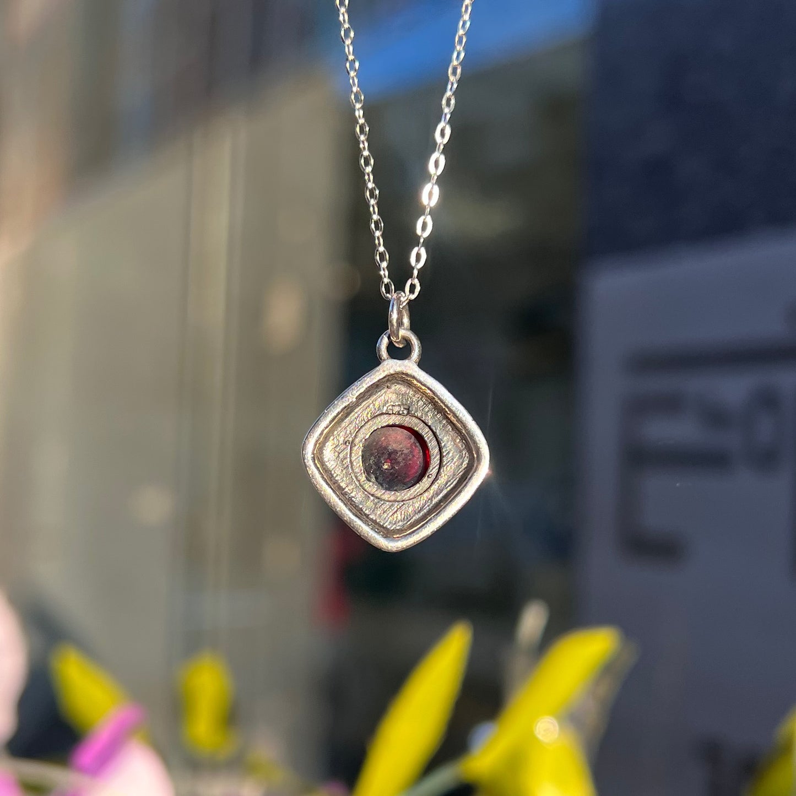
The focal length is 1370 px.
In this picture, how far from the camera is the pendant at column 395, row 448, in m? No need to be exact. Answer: 0.12 m
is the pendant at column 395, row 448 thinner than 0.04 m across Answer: yes
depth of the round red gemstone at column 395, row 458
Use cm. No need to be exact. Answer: 12 cm
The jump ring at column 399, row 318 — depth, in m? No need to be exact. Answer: 0.12 m
